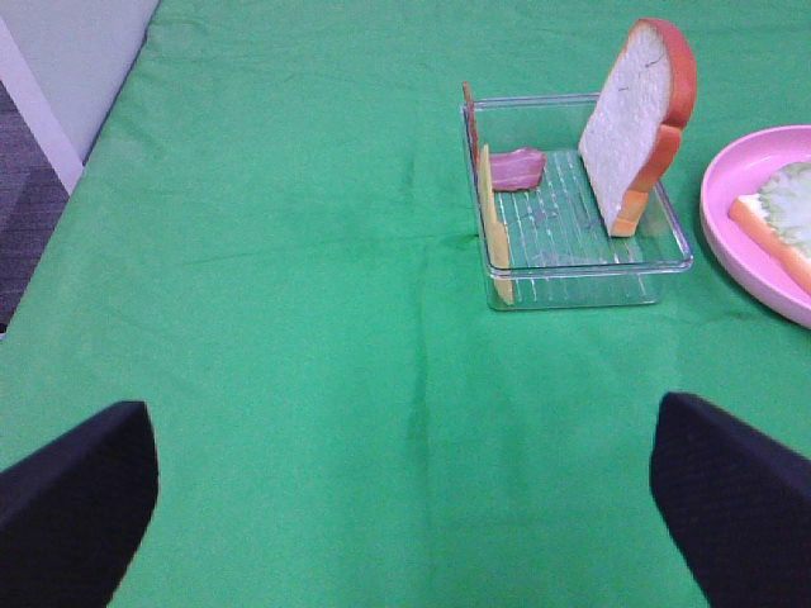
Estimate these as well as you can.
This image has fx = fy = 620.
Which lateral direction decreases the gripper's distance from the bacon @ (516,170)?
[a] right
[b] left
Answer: a
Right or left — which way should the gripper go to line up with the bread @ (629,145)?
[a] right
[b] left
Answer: a
